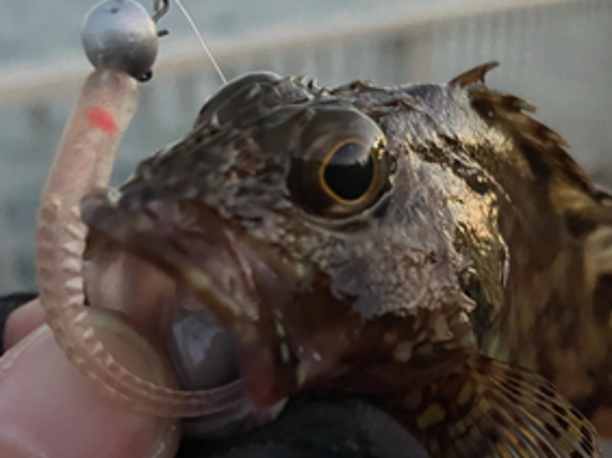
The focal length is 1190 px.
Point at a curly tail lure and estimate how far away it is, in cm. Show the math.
Pixel: (83, 176)
Opposite edges: (96, 7), (109, 393)
Apparent span = √((109 − 96)² + (393 − 7)²) = 386 px
Real span ≈ 3.3 cm
Distance = focal length × real span ÷ apparent span = 1190 × 3.3 ÷ 386 = 10.2 cm
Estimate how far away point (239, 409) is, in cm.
11.4
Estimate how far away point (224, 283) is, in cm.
10.3
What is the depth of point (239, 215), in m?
0.105
